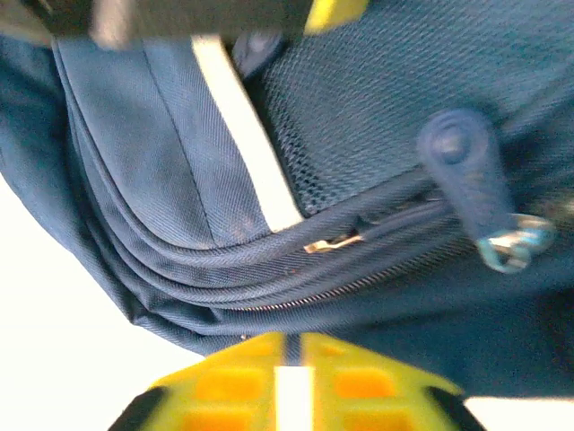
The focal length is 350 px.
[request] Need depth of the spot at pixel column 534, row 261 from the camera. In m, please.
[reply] 0.086m.
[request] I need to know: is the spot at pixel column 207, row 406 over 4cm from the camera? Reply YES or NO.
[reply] YES.
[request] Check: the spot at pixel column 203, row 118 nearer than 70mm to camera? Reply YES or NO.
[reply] NO.
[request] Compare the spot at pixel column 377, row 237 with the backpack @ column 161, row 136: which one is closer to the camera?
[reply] The spot at pixel column 377, row 237.
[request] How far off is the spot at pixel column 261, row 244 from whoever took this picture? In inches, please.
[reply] 4.1in.
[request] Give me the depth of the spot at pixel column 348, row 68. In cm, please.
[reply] 9.3cm.
